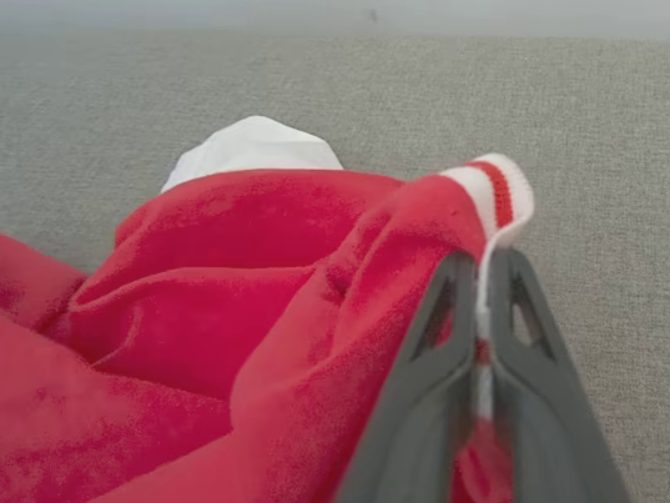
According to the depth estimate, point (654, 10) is 42.6 centimeters from the camera.
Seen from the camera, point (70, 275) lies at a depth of 24.1 centimeters.
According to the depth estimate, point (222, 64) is 37.4 centimeters from the camera.
